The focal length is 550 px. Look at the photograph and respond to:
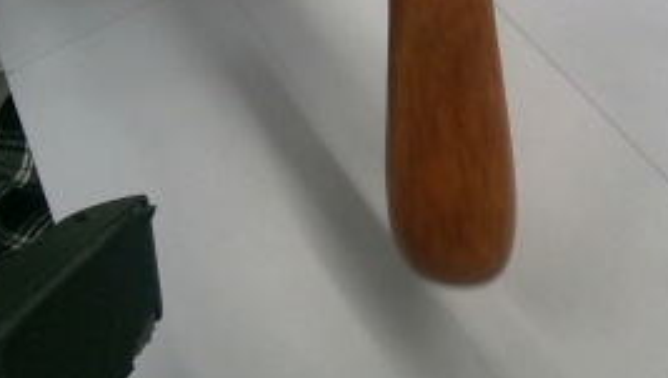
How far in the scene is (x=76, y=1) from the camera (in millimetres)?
270

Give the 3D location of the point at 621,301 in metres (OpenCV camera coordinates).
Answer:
(0.094, 0.037, 0.171)

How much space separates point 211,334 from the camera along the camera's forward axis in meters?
0.189

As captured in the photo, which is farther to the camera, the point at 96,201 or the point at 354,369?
the point at 96,201

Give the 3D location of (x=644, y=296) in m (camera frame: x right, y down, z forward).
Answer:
(0.102, 0.035, 0.170)

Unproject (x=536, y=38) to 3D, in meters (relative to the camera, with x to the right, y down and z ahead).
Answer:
(0.084, -0.062, 0.220)

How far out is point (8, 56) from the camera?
0.857ft

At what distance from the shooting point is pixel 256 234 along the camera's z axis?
0.203 metres

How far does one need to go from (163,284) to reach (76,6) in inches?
6.03

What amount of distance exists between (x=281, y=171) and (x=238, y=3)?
0.302ft

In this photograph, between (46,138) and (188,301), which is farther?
(46,138)

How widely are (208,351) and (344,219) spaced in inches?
2.55

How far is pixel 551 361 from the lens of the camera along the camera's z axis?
0.167 m

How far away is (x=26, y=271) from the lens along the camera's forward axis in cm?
6.8

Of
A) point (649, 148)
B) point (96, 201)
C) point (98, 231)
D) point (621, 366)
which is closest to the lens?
point (98, 231)

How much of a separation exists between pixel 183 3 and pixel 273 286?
0.480 ft

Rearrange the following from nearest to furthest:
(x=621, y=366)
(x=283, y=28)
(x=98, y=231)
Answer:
(x=98, y=231), (x=621, y=366), (x=283, y=28)

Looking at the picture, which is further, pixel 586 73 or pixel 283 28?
pixel 283 28

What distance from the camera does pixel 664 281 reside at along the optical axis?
0.171 metres

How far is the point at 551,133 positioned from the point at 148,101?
0.166 metres

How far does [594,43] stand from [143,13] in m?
0.201

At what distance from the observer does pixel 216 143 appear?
0.222m

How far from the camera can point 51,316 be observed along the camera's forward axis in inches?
2.53
